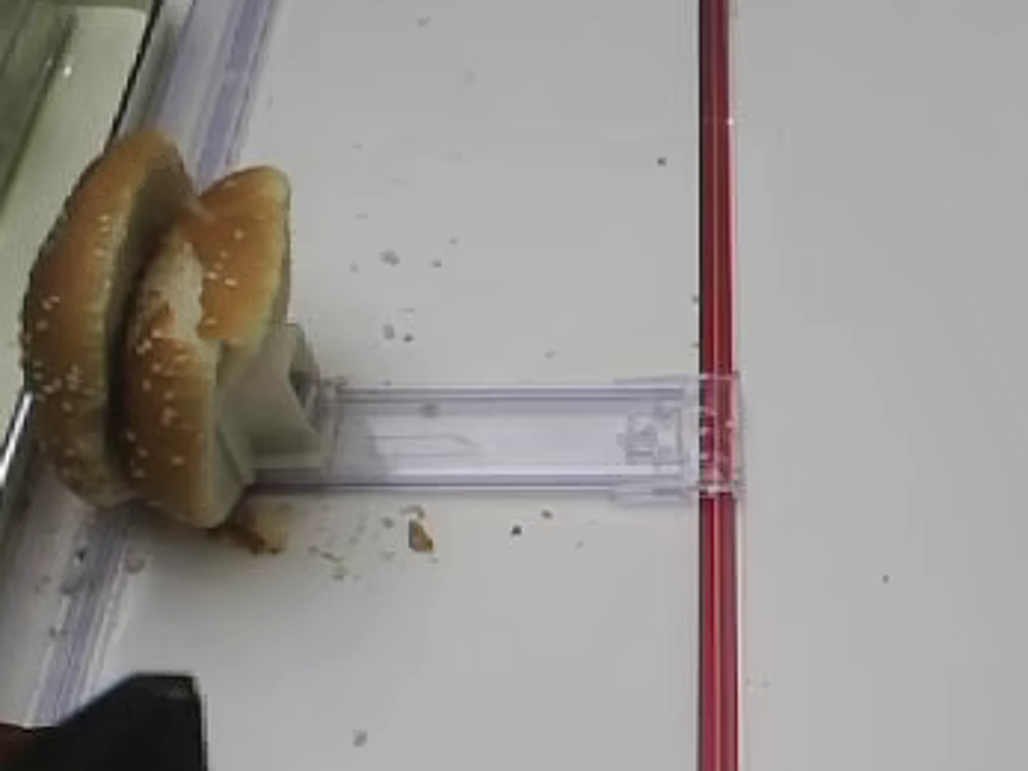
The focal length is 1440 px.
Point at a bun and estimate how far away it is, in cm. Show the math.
Pixel: (128, 197)
Endpoints: (61, 476), (134, 134)
Size in the image = √((134 − 61)² + (476 − 134)²) = 350 px
Physical size ≈ 8.5 cm
Distance = focal length × physical size / size in the image = 1440 × 8.5 / 350 = 35.0 cm
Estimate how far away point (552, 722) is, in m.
0.359
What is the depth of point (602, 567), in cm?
38.5
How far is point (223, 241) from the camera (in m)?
0.343
